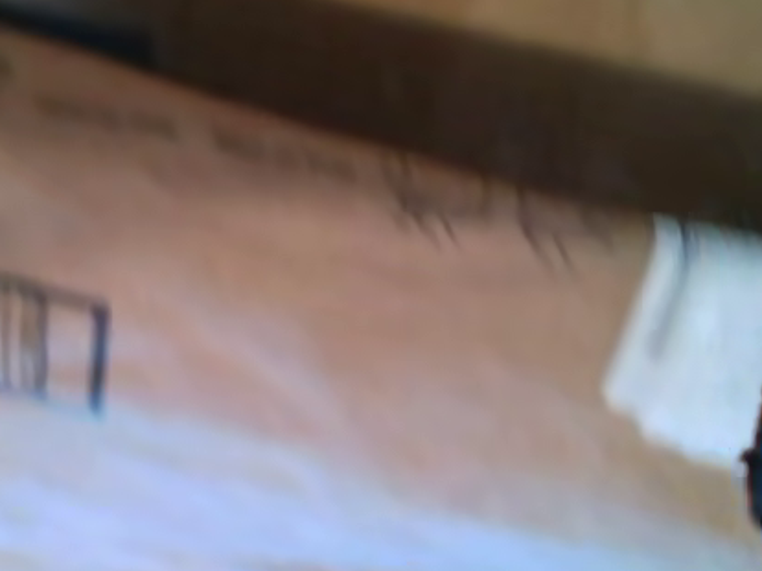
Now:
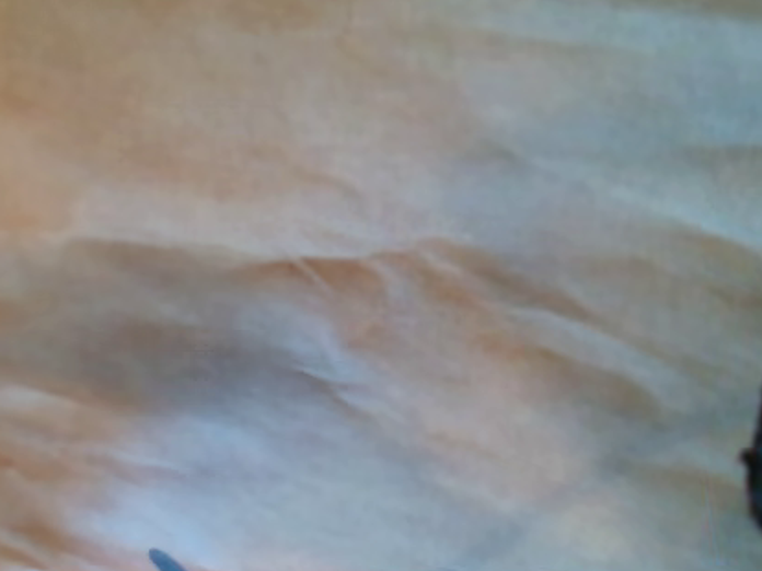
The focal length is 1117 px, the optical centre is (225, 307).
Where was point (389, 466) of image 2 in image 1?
out of view
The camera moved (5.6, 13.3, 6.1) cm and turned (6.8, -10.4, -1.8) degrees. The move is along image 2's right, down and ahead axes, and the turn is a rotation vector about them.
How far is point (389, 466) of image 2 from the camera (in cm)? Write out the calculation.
Match in image 1: out of view, so can't triangulate
Depth by eye ≈ 30.7 cm
